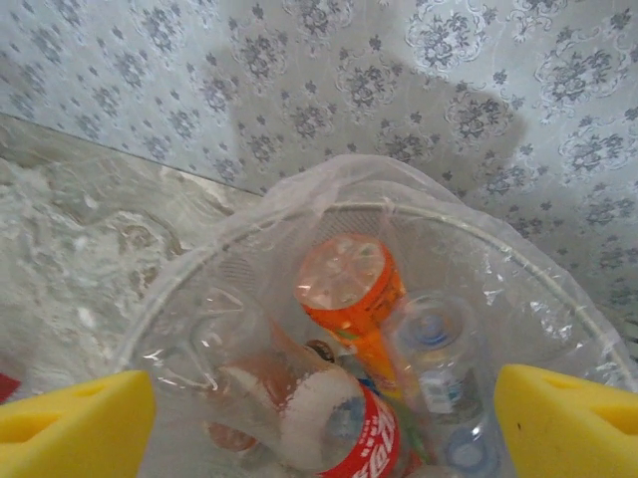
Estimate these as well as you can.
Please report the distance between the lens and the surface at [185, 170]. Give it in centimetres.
60.4
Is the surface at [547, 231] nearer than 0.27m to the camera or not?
Nope.
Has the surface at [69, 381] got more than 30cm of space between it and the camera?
Yep.
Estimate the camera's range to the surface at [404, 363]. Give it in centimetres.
20.2
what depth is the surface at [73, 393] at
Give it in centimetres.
7.8
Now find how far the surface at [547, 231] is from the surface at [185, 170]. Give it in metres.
0.513
